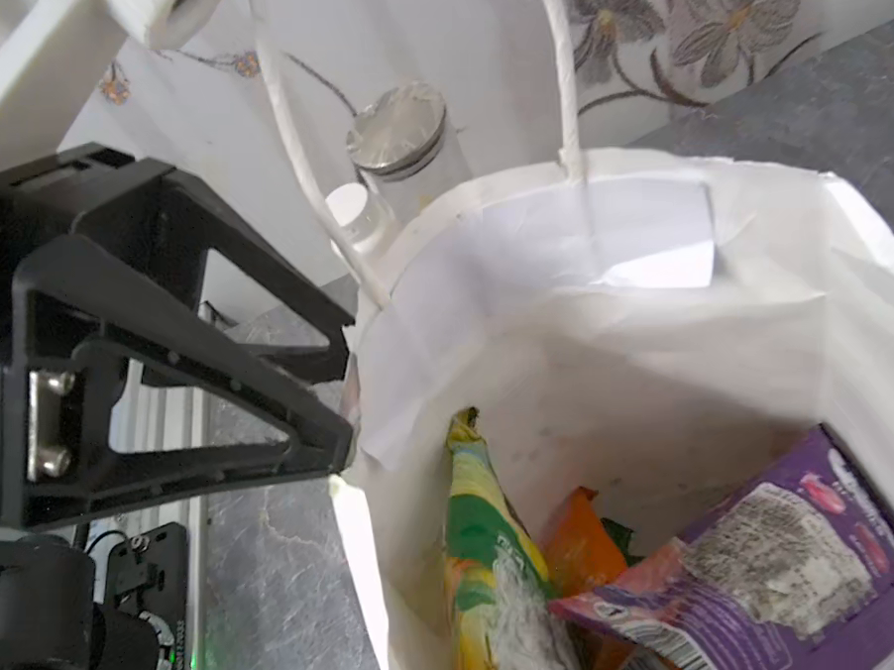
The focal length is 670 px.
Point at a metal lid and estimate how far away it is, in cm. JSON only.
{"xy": [396, 131], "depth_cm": 42.4}
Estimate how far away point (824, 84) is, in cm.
51.1
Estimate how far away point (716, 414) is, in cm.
29.6
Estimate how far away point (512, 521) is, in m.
0.23
